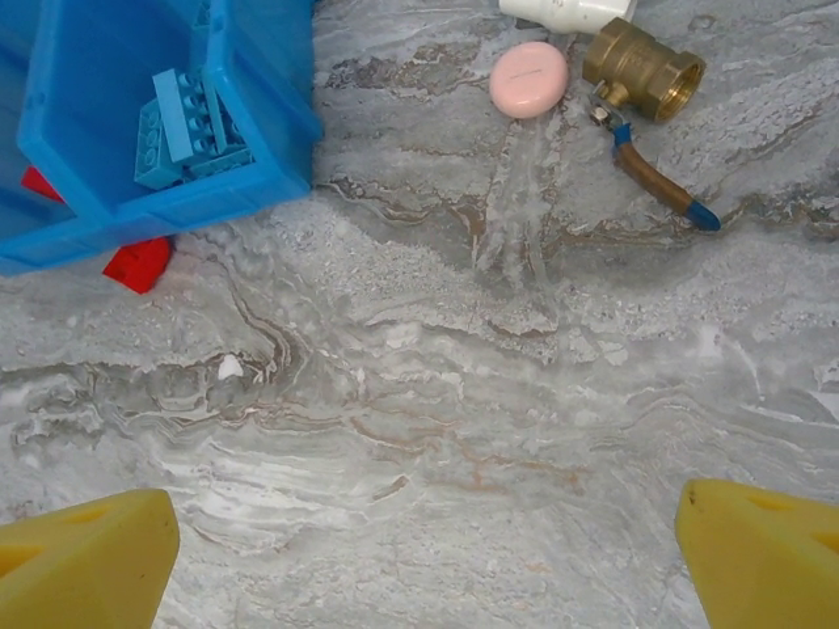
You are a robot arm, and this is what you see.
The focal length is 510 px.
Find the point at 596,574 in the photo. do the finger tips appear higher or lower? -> In the photo, the finger tips appear higher than the point at 596,574.
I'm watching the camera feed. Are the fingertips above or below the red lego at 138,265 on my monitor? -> The fingertips appear below the red lego at 138,265 in the image.
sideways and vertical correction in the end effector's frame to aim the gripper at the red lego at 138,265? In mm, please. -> The alignment correction needed for the red lego at 138,265 in the gripper's frame is 216mm to the left and 59mm down.
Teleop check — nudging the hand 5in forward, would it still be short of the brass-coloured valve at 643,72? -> yes
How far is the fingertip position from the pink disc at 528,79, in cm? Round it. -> Around 29cm to the pink disc at 528,79.
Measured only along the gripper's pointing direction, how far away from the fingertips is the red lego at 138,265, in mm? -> 298mm or so.
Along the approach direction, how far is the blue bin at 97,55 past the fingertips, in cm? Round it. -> I'd say 34cm.
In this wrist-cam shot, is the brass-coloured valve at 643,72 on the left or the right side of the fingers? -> I'd say right.
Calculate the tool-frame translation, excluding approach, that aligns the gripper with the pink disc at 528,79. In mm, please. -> The sideways and vertical offset from the gripper's axis to the pink disc at 528,79 is 66mm to the right and 70mm up.
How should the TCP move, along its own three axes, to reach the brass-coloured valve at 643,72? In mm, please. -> It's 120mm to the right, 74mm up and 234mm forward.
